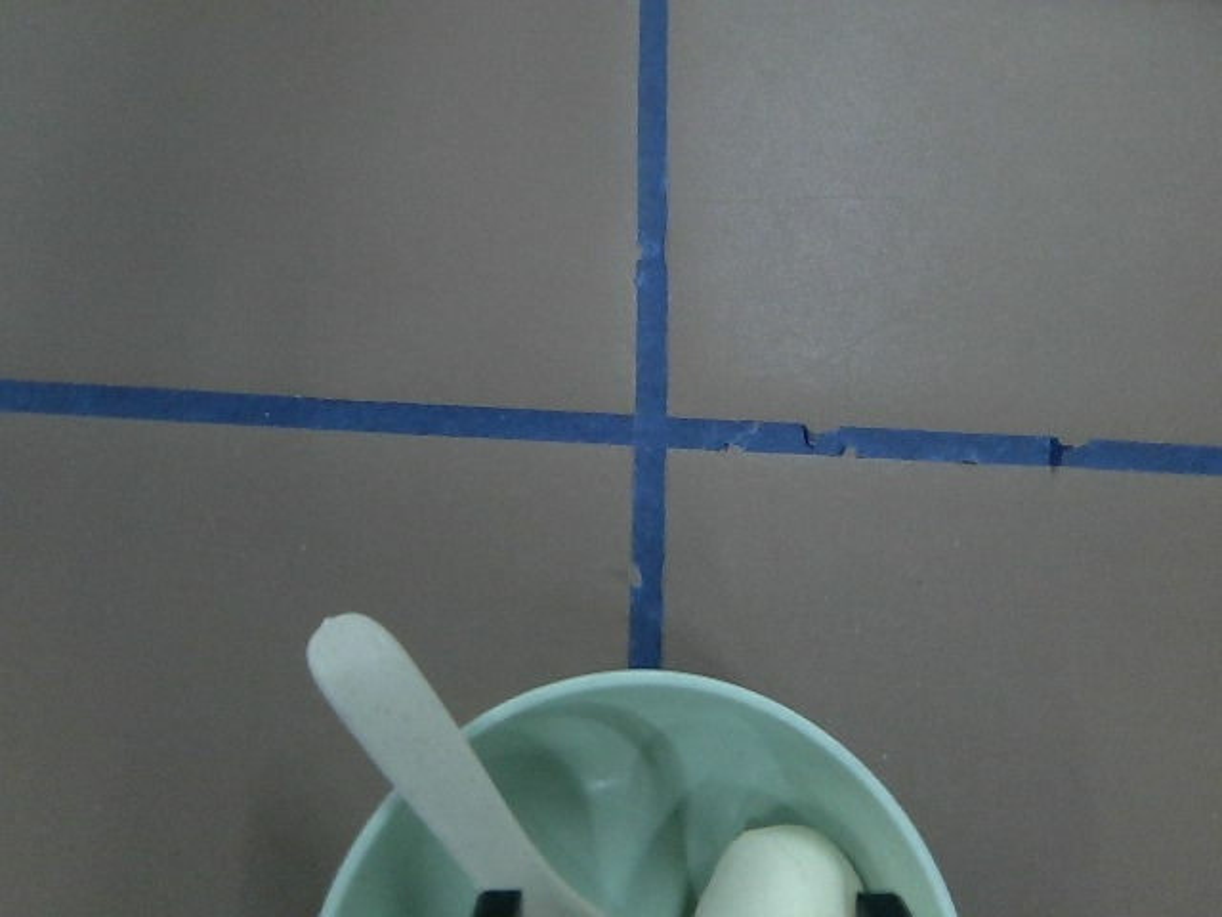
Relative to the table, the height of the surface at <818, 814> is 2.7cm.
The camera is 25.2cm above the table.
